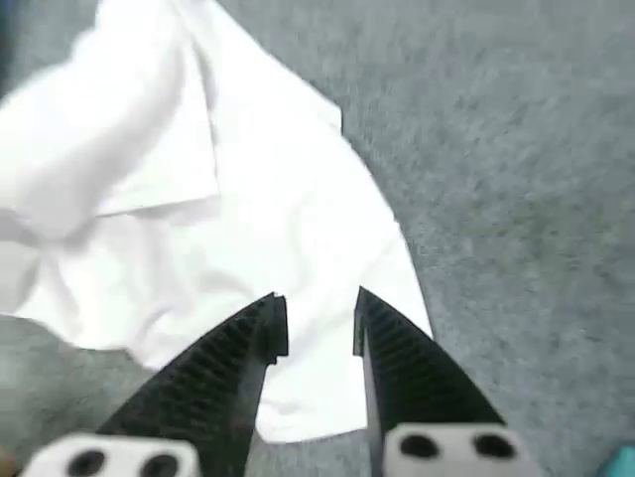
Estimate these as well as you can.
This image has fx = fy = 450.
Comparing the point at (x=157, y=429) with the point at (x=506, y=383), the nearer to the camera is the point at (x=157, y=429).
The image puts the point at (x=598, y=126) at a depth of 24 cm.
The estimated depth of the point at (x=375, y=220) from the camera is 25 cm.
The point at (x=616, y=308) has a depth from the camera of 25 cm.
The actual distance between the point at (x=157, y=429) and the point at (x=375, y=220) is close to 19 cm.
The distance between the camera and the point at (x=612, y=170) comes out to 24 cm.
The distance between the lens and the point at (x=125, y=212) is 27 cm.
